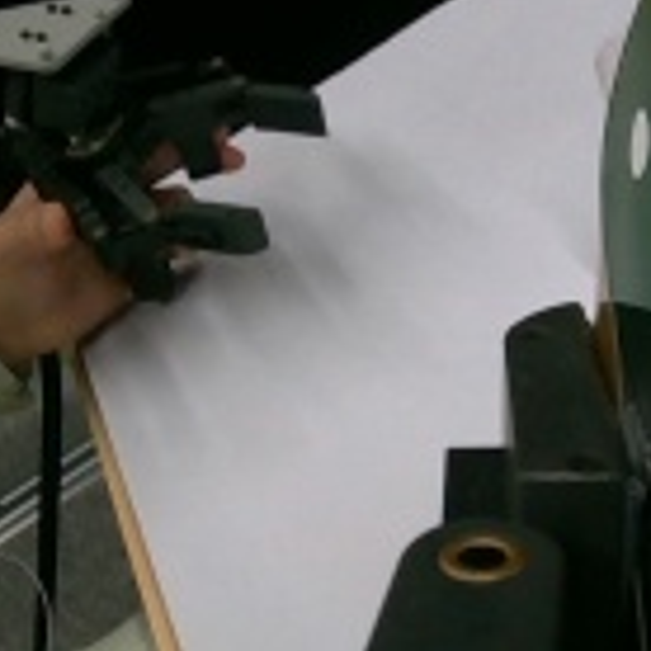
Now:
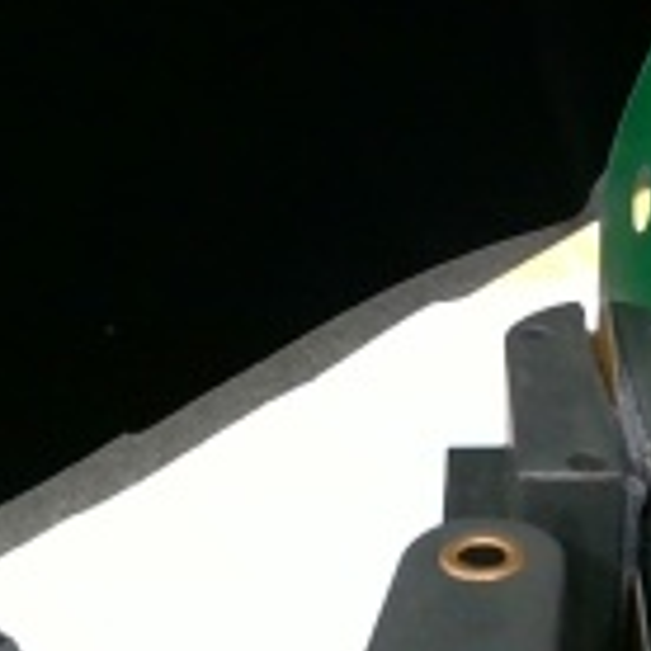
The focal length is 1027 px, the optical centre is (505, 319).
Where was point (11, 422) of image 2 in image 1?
hidden
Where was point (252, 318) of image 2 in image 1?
hidden
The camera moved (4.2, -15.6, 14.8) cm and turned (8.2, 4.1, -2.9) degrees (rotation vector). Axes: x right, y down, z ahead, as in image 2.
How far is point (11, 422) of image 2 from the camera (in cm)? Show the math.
Same point in image 1: hidden, so can't triangulate
Depth by eye ≈ 129.9 cm
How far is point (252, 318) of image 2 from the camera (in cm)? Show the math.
Same point in image 1: hidden, so can't triangulate
Depth by eye ≈ 142.4 cm
